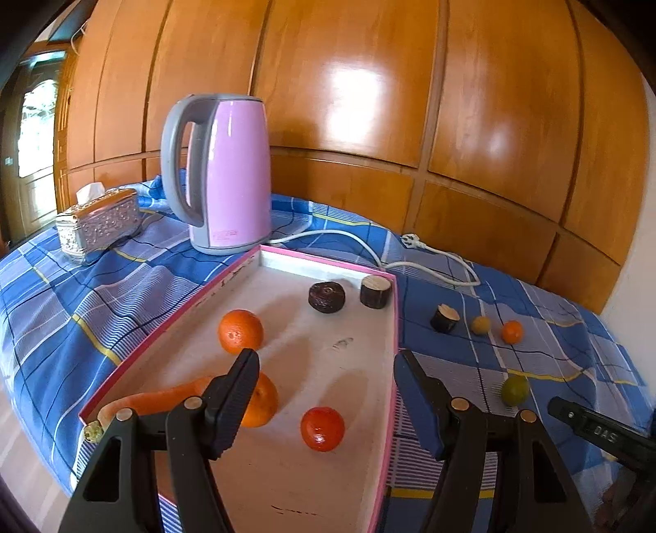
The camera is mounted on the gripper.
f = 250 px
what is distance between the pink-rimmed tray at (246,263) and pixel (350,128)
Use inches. ~13.6 in
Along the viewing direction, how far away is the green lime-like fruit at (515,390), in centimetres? It's 17.9 cm away.
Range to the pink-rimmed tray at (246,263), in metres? The depth is 0.308 m.
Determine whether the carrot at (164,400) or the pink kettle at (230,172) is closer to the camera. The closer one is the carrot.
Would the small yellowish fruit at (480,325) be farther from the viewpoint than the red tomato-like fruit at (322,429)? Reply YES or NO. YES
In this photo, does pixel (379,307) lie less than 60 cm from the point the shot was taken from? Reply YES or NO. YES
